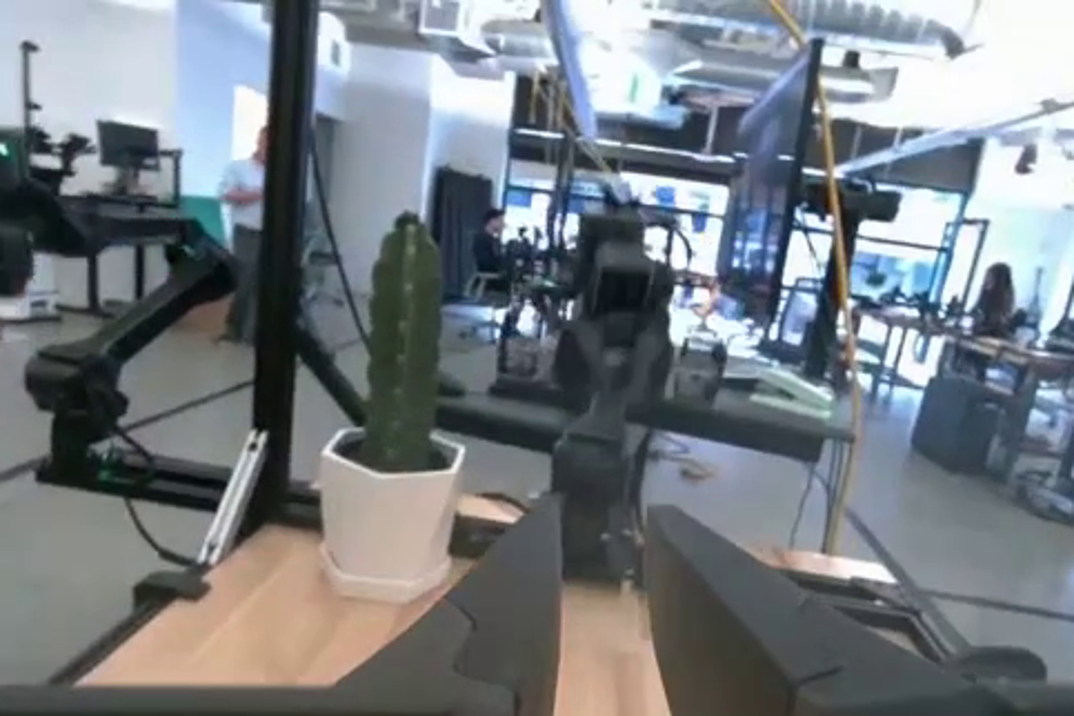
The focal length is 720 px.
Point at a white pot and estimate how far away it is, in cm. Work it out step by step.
Position in the image: (388, 510)
Opposite edges: (322, 510), (453, 523)
Size in the image = sqrt((453 - 322)**2 + (523 - 510)**2) = 132 px
True size ~ 12.5 cm
Distance from the camera = focal length * true size / size in the image = 720 * 12.5 / 132 = 68.2 cm
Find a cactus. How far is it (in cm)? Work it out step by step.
Position in the image: (403, 345)
Opposite edges: (395, 473), (410, 215)
Size in the image = sqrt((410 - 395)**2 + (473 - 215)**2) = 258 px
True size ~ 23.6 cm
Distance from the camera = focal length * true size / size in the image = 720 * 23.6 / 258 = 65.9 cm
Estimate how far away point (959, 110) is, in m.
4.826
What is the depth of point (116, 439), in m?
0.869
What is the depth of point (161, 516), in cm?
84.2
